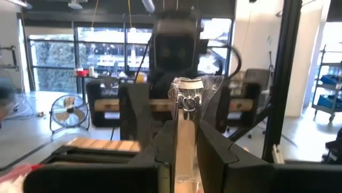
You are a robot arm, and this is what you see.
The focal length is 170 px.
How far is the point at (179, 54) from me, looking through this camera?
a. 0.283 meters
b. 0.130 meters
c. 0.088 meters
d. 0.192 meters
d. 0.192 meters
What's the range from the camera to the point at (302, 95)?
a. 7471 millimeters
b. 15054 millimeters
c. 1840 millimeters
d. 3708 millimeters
d. 3708 millimeters
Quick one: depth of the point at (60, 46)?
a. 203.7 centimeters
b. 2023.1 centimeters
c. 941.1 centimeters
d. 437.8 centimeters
d. 437.8 centimeters
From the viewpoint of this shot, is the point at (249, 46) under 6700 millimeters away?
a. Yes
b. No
a. Yes
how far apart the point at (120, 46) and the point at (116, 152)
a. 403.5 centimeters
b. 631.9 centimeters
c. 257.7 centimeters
a. 403.5 centimeters
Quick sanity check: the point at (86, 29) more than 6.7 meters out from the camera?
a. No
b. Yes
a. No
